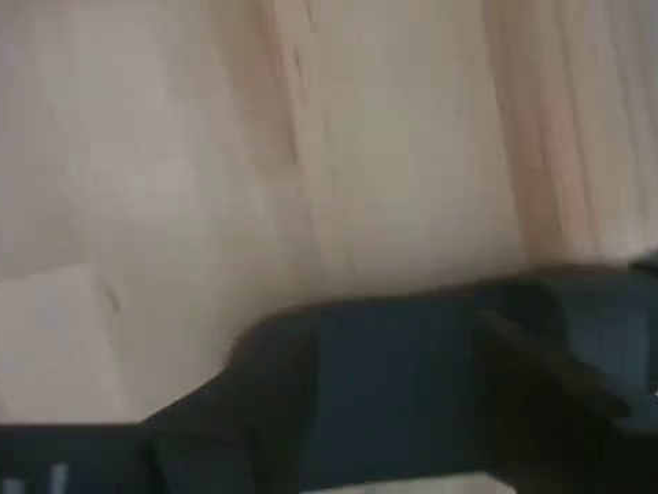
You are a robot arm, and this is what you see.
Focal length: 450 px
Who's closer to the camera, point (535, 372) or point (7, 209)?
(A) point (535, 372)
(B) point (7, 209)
(A) point (535, 372)
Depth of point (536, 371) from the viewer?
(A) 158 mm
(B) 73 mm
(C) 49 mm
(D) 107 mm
(B) 73 mm
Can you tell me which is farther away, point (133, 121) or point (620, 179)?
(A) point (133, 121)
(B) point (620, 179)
(B) point (620, 179)
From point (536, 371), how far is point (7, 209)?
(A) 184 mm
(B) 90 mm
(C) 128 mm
(A) 184 mm
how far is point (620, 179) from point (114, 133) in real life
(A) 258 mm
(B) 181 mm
(A) 258 mm
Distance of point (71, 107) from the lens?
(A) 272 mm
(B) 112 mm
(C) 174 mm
(C) 174 mm
